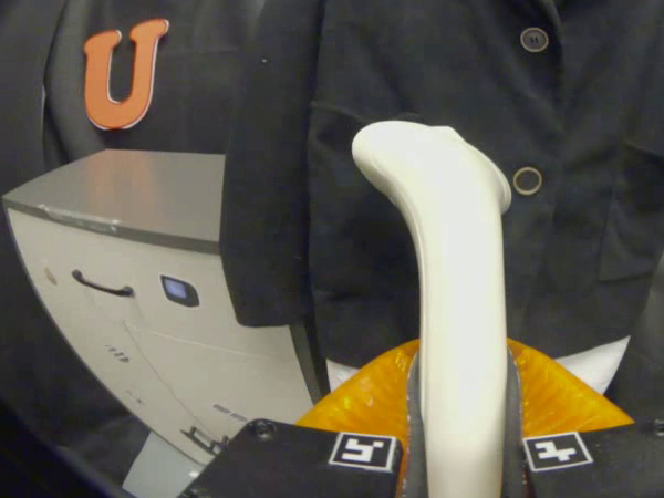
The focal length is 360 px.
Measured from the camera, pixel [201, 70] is 25.1 in away.
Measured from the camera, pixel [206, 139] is 28.1 in away.
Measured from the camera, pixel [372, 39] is 8.0 in away.
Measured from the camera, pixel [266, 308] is 12.1 in away.
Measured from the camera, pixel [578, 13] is 6.8 in away.
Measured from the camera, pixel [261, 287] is 11.7 in away.
